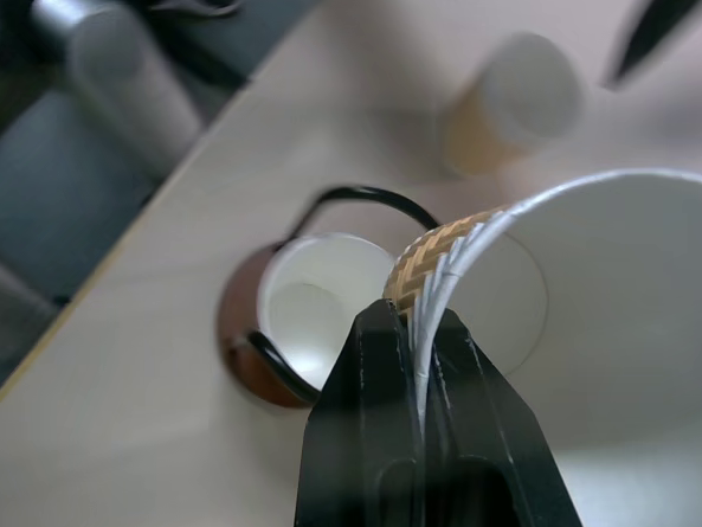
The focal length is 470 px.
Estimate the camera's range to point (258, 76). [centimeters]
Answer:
I'd say 32.6 cm.
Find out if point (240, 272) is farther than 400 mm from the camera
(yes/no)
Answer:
No.
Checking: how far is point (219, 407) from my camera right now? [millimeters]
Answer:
269 mm or so.
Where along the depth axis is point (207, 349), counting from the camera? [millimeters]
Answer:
Its depth is about 274 mm.
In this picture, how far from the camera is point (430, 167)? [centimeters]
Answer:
34.7 cm, roughly.
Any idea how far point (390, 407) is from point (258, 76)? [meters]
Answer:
Estimated: 0.312 m.
